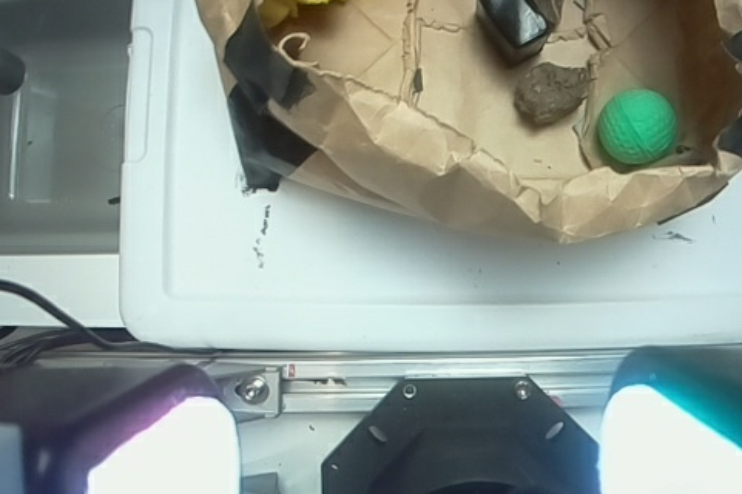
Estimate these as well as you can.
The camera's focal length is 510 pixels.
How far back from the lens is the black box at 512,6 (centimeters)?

Close to 25.1 cm.

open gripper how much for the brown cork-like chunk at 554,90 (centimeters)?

About 3.7 cm.

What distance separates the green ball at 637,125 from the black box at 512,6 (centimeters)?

Approximately 8.7 cm.

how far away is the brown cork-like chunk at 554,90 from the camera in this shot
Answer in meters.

Its depth is about 0.270 m.

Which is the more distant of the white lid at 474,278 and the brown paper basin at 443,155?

The white lid, it's more distant.

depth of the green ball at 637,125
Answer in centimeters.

It's 25.6 cm away.

